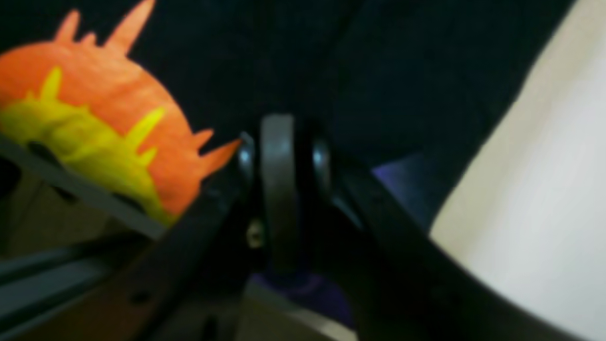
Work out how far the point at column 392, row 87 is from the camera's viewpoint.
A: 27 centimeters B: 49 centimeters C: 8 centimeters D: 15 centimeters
D
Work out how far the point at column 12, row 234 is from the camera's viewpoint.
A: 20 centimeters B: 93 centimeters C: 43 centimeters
B
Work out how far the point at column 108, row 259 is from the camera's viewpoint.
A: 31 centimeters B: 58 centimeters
A
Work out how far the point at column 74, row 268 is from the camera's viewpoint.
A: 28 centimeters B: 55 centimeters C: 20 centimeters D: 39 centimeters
A
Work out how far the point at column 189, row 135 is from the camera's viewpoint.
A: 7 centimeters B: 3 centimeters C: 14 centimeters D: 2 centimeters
C
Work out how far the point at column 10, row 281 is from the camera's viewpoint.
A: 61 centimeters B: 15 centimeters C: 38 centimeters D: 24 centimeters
D
